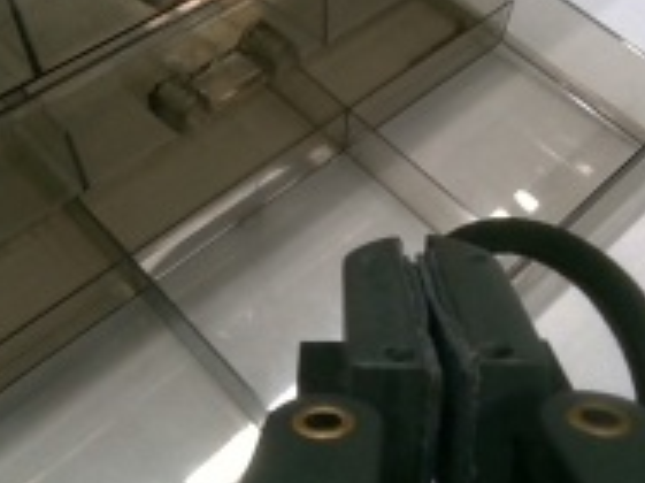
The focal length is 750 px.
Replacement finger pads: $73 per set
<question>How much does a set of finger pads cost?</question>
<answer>A set of finger pads costs $73.</answer>
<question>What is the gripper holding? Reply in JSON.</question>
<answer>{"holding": null}</answer>
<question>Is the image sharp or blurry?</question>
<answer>The image is rather soft and blurry.</answer>
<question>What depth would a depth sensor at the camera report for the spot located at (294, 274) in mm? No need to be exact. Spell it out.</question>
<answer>Two hundred millimetres</answer>
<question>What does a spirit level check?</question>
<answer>A spirit level checks whether a surface is perfectly horizontal or vertical.</answer>
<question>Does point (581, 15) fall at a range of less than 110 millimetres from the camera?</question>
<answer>No</answer>
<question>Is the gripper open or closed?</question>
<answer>The gripper is closed, or very nearly so.</answer>
